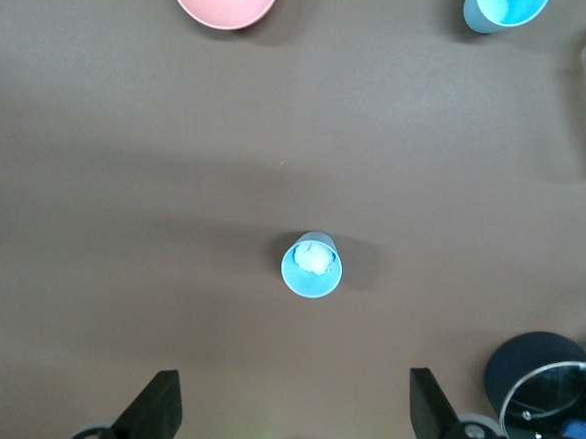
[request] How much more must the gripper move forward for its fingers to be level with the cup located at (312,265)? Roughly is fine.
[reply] Roughly 39 cm.
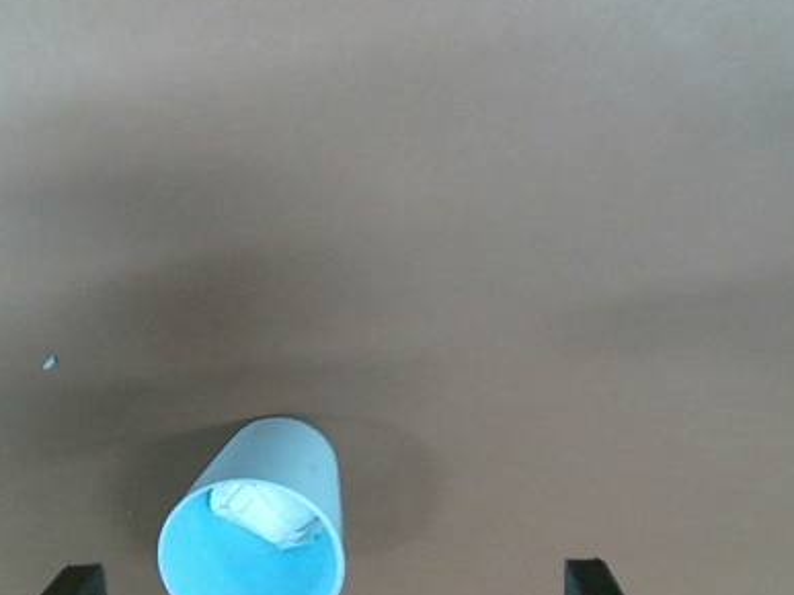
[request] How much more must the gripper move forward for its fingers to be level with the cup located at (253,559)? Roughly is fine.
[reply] Roughly 20 cm.
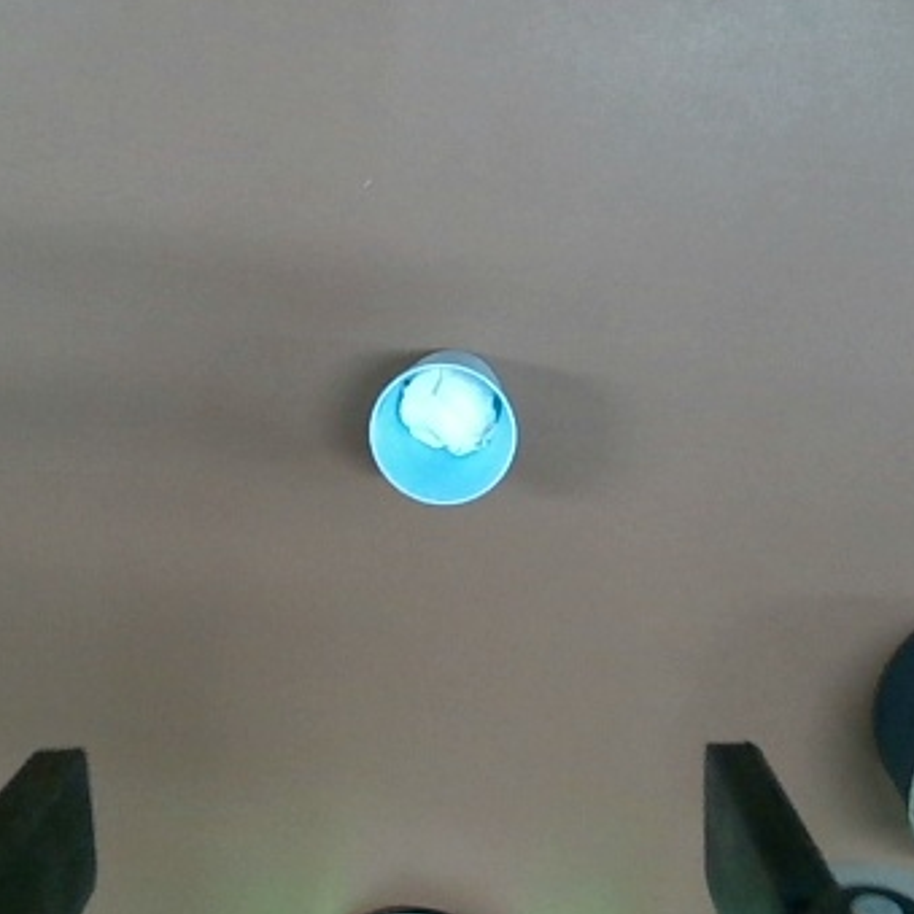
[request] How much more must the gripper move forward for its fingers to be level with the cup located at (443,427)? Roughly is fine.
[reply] Roughly 44 cm.
